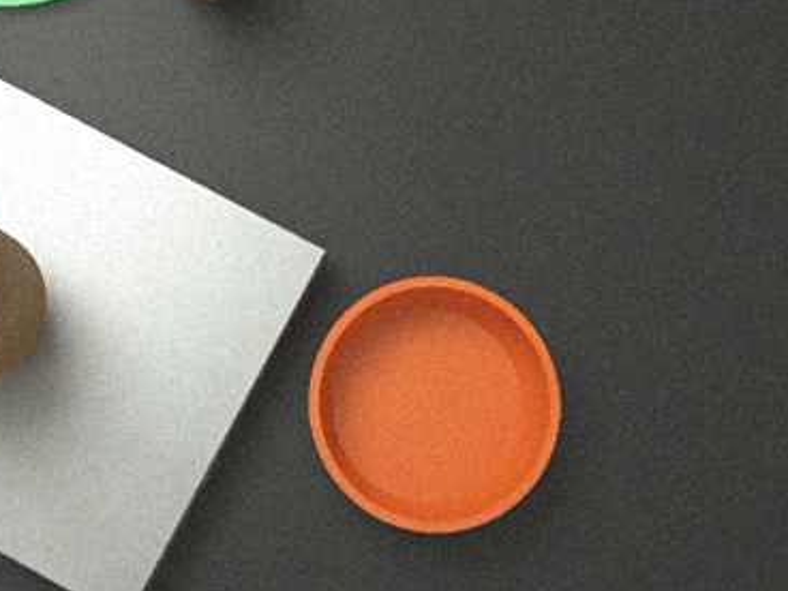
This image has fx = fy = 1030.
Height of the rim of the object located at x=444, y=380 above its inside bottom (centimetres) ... 2 cm
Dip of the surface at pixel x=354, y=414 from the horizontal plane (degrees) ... 0°
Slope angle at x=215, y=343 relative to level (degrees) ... 0°
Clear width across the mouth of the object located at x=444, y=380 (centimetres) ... 7 cm
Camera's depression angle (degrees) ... 81°
